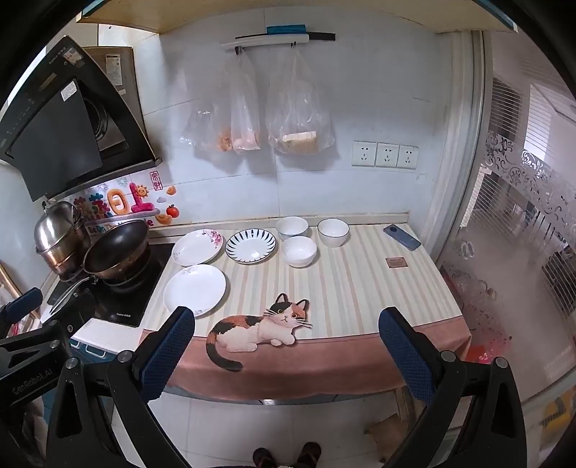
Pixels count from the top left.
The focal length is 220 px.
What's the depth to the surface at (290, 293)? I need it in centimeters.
That's 62.4 cm.
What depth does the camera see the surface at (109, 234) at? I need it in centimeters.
I'd say 69.2 cm.
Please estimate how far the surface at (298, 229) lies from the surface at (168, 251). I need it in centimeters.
It's about 51.9 cm.
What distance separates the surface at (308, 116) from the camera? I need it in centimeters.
Approximately 53.0 cm.
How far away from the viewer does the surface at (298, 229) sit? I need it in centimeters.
77.1 cm, roughly.
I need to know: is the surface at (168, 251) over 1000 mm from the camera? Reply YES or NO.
NO.
